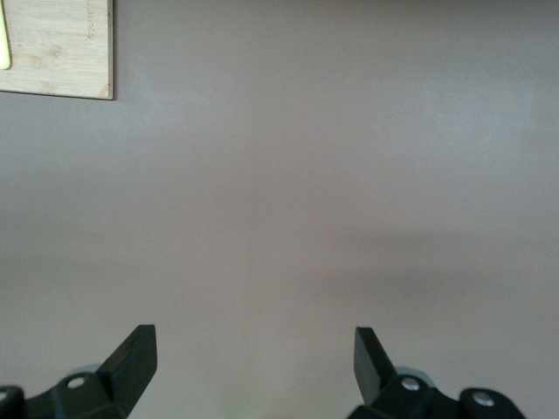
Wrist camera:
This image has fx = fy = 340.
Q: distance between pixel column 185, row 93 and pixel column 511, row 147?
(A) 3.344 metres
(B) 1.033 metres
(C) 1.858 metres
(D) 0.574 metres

D

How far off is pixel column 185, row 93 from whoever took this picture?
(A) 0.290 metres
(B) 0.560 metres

B

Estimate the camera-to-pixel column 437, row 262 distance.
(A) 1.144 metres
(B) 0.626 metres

B

